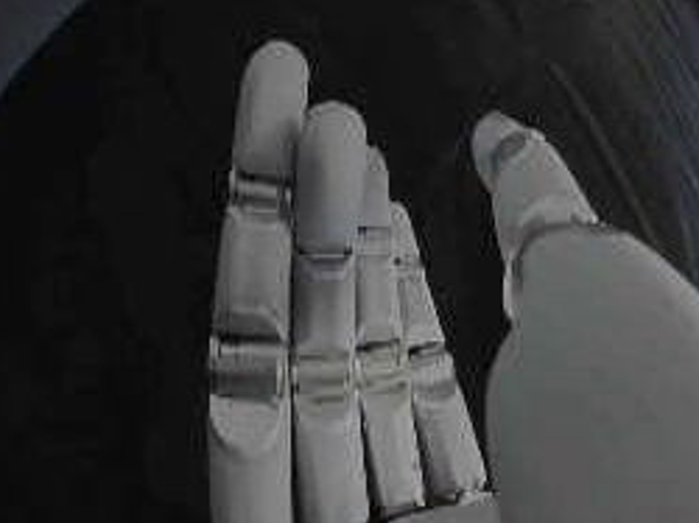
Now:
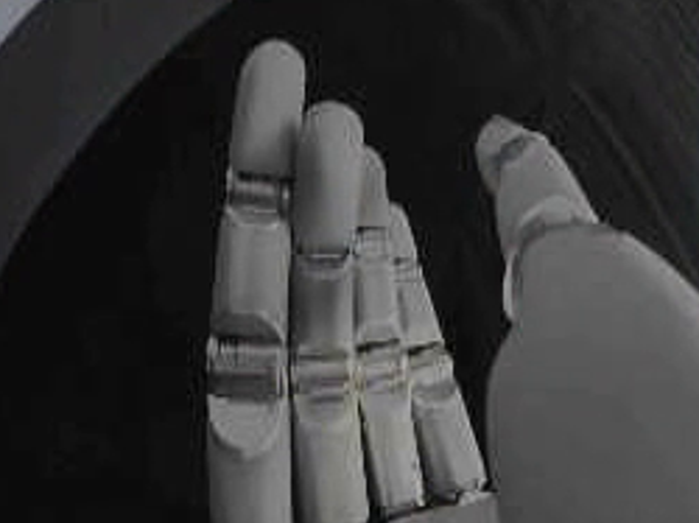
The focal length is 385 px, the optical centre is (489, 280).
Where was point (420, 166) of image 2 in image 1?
[382, 133]
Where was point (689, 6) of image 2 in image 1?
[676, 3]
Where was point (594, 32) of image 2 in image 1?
[577, 16]
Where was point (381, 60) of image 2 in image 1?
[348, 20]
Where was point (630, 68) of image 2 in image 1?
[613, 57]
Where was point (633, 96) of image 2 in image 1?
[614, 85]
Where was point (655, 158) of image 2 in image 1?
[633, 150]
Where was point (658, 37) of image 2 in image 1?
[644, 30]
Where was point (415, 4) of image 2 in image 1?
out of view
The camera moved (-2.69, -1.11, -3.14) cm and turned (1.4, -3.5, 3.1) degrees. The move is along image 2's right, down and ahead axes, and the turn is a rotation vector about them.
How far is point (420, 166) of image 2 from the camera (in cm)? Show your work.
In image 1: (382, 133)
Lens distortion: too large to triangulate
Estimated depth ≈ 60.6 cm
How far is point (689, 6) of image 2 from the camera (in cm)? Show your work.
In image 1: (676, 3)
Lens distortion: too large to triangulate
Estimated depth ≈ 171.8 cm
